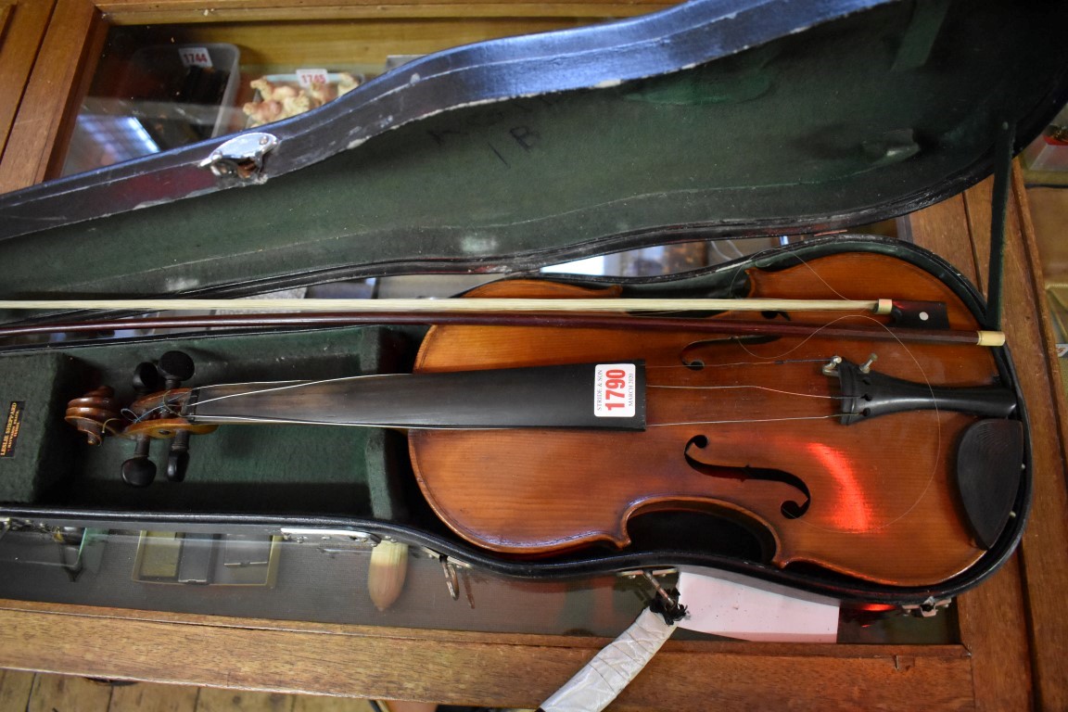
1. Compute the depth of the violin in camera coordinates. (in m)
0.462
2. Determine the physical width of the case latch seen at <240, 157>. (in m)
0.025
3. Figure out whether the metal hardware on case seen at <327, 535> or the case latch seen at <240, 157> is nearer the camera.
case latch
